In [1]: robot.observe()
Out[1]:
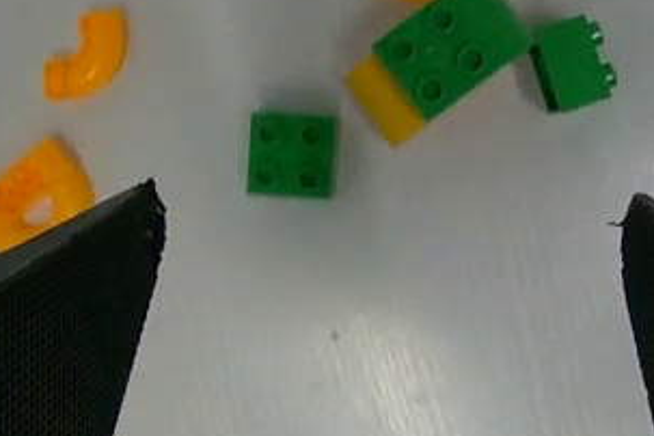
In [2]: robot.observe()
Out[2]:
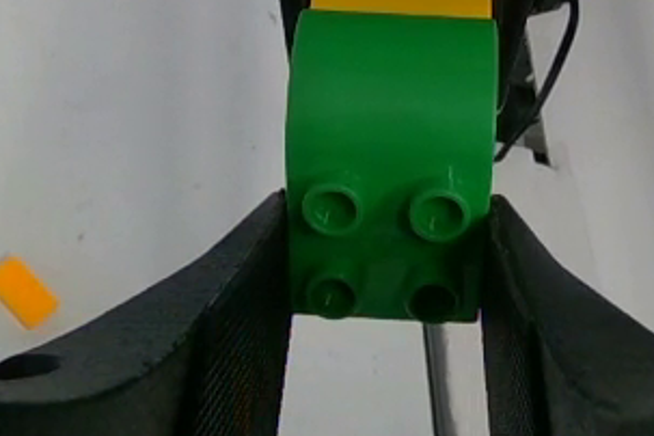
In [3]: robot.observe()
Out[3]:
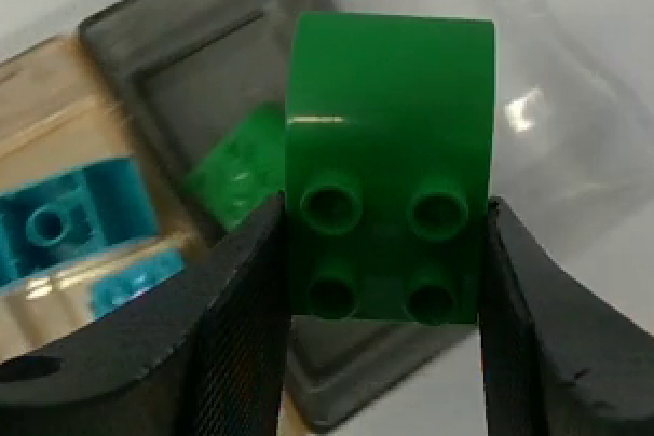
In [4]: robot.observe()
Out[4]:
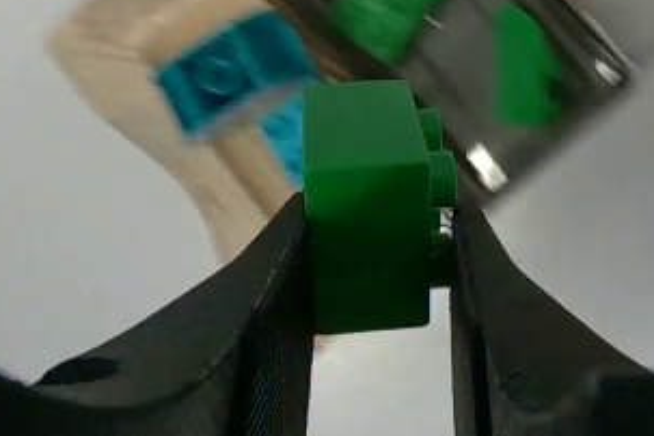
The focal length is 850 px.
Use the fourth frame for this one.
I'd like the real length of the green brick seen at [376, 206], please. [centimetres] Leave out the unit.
4.4
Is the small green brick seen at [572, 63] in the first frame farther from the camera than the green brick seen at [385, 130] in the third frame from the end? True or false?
true
